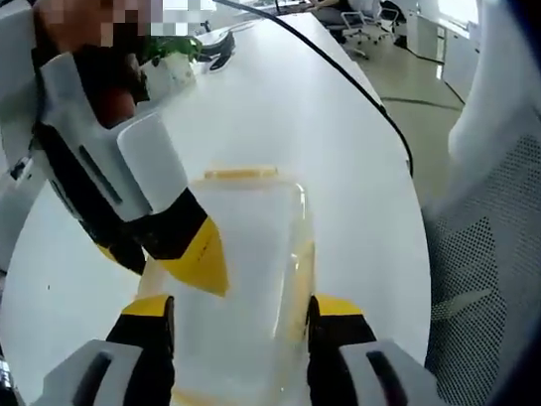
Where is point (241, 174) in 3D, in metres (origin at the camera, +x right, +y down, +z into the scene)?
(-0.038, -0.038, 0.275)

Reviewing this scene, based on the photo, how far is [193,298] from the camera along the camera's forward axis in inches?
7.67

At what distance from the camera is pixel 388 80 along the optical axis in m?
1.633

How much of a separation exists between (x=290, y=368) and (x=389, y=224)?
16.8 cm

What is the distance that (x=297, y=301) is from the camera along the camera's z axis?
0.176 metres

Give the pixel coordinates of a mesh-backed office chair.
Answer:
[494,257]

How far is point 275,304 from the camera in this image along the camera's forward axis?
0.179m

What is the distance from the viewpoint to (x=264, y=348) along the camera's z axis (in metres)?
0.156

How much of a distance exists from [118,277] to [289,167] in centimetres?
28.3

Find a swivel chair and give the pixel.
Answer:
(365, 24)

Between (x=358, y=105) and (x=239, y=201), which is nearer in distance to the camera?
(x=239, y=201)

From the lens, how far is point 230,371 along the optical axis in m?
0.147

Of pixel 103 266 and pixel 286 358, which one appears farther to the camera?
pixel 103 266

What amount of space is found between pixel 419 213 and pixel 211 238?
0.219 metres

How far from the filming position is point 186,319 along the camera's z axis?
7.21 inches

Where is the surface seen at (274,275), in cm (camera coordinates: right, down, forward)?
(0.5, 6.9, 19.4)

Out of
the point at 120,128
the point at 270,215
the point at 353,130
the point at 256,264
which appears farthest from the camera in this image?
the point at 353,130

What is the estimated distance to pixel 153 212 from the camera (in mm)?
59
